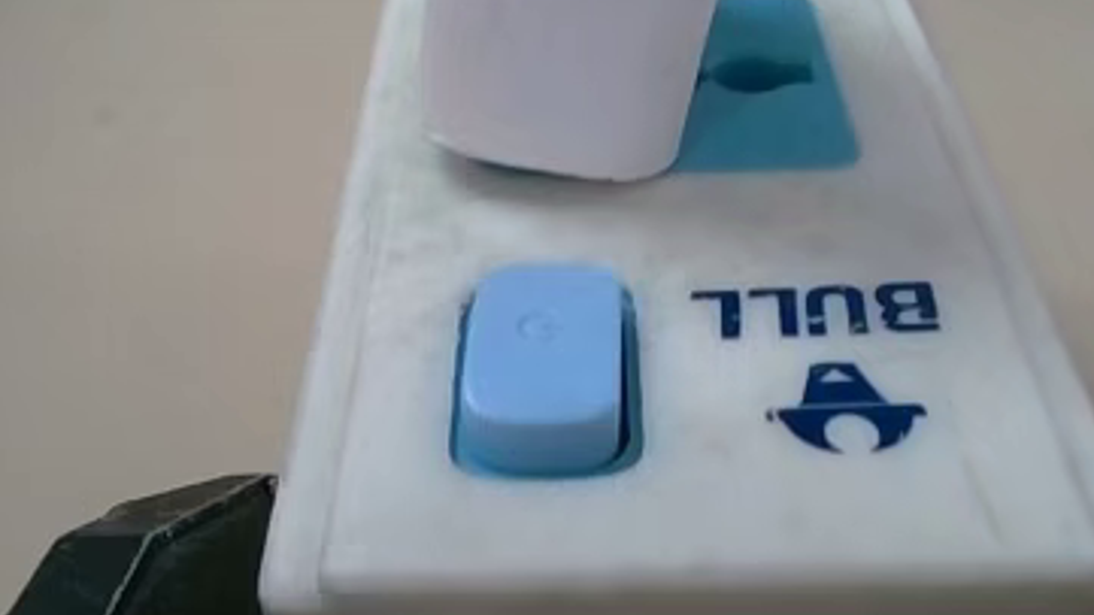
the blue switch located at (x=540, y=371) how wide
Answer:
approximately 0.4 inches
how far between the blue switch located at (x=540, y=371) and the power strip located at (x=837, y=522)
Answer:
approximately 0.8 inches
